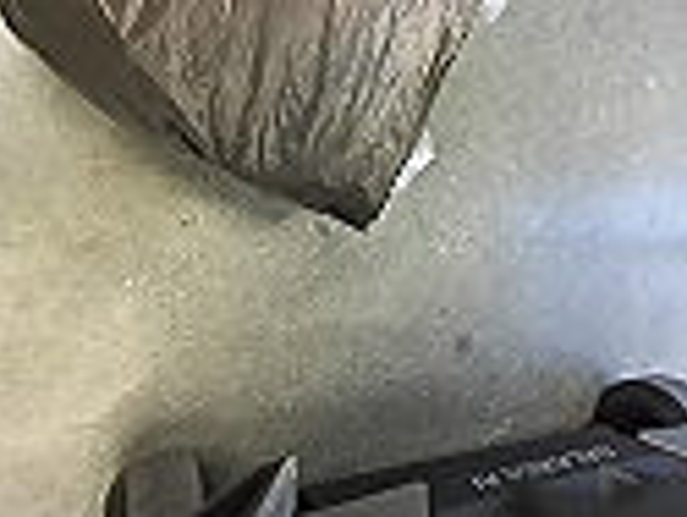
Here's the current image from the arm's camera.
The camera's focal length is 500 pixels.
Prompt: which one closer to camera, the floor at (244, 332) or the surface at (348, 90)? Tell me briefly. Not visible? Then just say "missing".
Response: The surface at (348, 90) sits closer.

